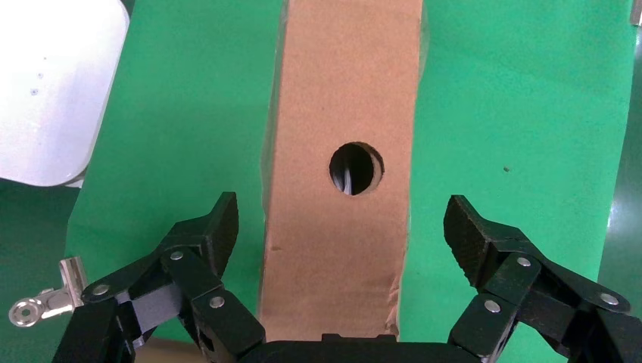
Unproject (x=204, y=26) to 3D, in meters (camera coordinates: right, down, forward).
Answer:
(-0.125, -0.167, 0.346)

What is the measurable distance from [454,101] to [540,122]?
9.6 cm

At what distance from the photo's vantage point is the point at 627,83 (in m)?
0.356

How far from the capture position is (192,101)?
340 mm

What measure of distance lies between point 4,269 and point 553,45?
2.132ft

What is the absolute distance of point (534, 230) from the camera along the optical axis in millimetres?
345

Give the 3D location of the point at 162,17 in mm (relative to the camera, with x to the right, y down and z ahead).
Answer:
(-168, -176, 342)

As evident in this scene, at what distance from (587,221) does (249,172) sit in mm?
358

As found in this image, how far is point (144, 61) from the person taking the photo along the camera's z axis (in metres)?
0.338

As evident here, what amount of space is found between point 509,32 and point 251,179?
0.334 m

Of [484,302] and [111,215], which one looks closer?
[484,302]

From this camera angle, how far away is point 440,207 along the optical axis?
0.356m

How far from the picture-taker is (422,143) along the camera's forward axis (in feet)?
1.189

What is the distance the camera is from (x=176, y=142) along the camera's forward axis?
33.6 cm

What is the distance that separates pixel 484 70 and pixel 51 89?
474 millimetres

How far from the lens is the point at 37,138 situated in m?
0.346

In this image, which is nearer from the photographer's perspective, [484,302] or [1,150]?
[484,302]

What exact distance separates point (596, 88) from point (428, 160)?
0.659 feet

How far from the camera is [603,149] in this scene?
351 mm

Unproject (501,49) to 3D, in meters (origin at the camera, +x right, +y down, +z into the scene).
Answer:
(0.203, -0.154, 0.372)
